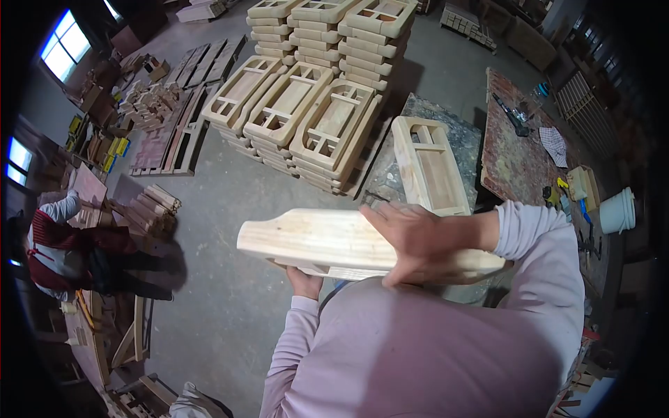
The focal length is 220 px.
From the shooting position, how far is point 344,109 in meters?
1.018

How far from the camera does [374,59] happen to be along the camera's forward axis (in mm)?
835

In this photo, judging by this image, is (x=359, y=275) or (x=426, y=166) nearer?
(x=359, y=275)

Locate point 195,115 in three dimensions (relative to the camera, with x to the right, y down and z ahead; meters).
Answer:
(-1.274, -0.813, 1.550)

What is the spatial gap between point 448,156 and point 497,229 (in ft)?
2.048

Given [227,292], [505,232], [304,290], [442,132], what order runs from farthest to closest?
[227,292]
[442,132]
[304,290]
[505,232]

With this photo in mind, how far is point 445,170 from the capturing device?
0.752m

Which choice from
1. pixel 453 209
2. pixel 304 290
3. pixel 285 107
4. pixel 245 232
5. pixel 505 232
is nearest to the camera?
pixel 505 232

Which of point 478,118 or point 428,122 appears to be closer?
point 428,122

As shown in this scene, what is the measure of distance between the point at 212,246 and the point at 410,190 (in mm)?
1326

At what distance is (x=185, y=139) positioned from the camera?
1.447m

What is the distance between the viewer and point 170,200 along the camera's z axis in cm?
136.7

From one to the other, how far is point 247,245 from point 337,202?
105.8 centimetres

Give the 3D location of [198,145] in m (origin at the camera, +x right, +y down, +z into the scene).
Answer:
(-1.136, -0.489, 1.483)

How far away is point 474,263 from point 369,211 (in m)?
0.198

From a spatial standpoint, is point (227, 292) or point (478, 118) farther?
point (478, 118)

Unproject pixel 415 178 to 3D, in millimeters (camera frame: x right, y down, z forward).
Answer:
(280, -86, 695)

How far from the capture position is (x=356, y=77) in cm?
100.6

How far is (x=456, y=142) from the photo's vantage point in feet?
2.775

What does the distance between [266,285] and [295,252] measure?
108.3 cm

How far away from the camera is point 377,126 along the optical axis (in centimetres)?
144.2

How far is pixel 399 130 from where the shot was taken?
2.469 ft

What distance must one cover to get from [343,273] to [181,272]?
1.446 metres
